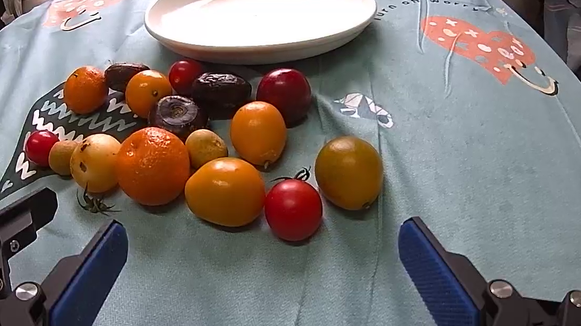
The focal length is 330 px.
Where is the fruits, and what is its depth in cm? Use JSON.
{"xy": [225, 191], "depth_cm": 15.9}
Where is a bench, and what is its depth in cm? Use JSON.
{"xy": [507, 165], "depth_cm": 17.4}
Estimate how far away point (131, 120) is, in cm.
25.0
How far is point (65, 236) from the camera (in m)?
0.165
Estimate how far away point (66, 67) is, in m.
0.319
